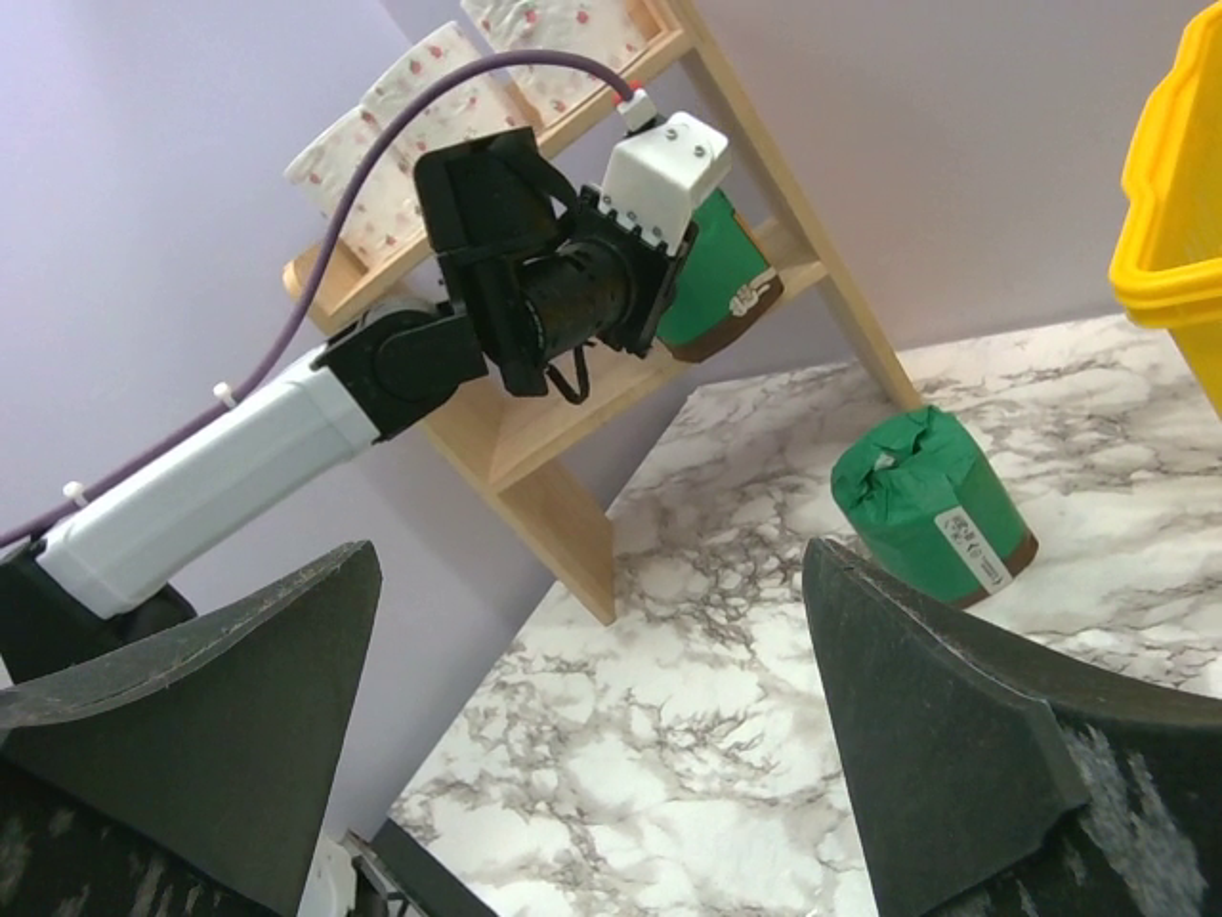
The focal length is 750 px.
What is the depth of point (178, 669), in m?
0.085
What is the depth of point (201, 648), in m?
0.091
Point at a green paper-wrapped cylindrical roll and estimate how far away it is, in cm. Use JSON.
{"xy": [919, 488], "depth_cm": 50.7}
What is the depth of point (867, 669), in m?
0.112
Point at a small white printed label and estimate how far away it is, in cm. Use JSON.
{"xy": [957, 524], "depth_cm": 50.0}
